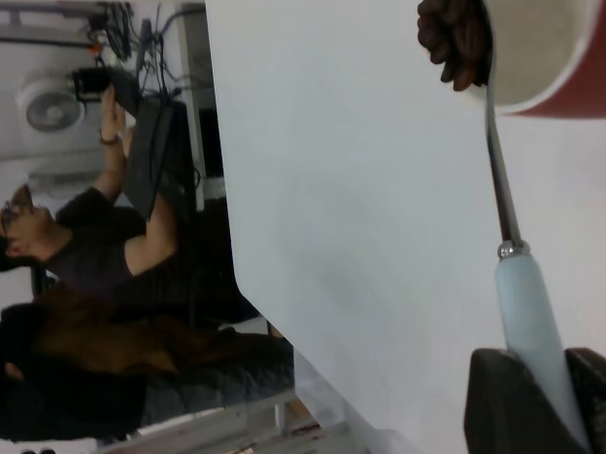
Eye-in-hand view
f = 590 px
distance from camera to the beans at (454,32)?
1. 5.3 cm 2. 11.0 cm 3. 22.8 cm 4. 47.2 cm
3
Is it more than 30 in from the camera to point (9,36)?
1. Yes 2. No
1
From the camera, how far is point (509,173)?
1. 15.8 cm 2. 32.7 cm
2
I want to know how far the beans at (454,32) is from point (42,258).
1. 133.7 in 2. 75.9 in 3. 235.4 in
2
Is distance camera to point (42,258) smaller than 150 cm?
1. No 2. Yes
1
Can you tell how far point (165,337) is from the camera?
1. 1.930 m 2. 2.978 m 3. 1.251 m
1
